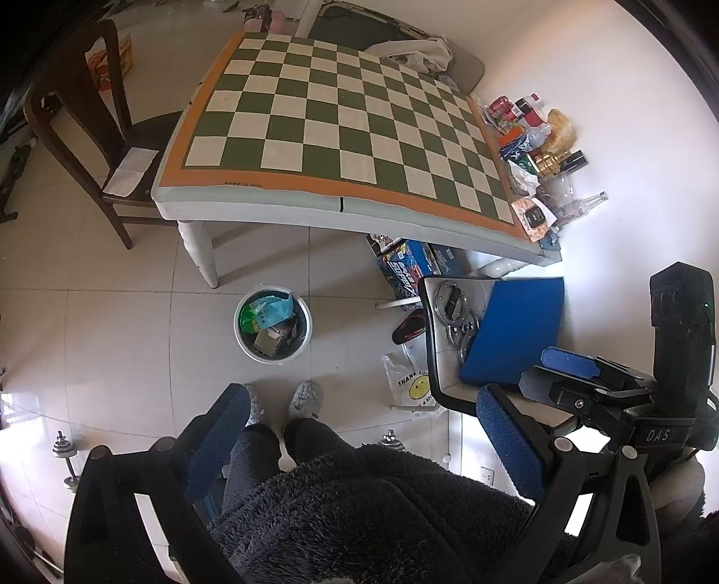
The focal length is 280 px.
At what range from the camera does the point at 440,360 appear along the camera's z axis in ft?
2.828

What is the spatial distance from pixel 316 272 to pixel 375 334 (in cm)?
39.0

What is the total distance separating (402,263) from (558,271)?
654mm

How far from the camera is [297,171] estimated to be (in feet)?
1.464

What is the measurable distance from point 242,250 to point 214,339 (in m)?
0.394

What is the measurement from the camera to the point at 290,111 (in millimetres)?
468

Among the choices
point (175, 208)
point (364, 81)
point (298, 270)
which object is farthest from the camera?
point (298, 270)

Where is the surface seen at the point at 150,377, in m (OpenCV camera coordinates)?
(-0.843, 0.284, 0.833)

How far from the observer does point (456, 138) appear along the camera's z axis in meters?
0.678

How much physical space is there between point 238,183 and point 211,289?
0.744 m

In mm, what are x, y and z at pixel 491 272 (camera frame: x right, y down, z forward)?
(543, -140, 1066)

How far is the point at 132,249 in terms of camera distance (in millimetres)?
869

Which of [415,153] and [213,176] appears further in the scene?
[415,153]

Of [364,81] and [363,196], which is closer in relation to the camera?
[363,196]

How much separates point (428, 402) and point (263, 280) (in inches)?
36.28

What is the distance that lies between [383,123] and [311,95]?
19.1 centimetres

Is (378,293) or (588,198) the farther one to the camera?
(378,293)

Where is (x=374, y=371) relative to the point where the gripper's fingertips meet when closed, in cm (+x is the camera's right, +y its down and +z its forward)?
(5.3, 26.4, 110.6)

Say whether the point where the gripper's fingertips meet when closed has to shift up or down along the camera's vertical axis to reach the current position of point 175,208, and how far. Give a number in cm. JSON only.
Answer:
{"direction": "up", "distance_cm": 20.4}

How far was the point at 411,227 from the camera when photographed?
0.560 m

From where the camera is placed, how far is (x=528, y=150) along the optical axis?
68.2 centimetres

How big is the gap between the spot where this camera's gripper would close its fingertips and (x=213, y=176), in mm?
437

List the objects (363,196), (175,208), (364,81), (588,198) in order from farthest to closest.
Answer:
(588,198), (364,81), (363,196), (175,208)

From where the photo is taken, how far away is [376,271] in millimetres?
1333

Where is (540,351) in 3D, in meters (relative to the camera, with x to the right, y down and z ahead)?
(0.546, 0.139, 0.714)

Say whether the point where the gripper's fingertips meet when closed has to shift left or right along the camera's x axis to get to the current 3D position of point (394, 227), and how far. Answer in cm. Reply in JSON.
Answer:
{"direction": "right", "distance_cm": 6.7}

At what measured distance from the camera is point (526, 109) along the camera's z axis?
2.454 ft
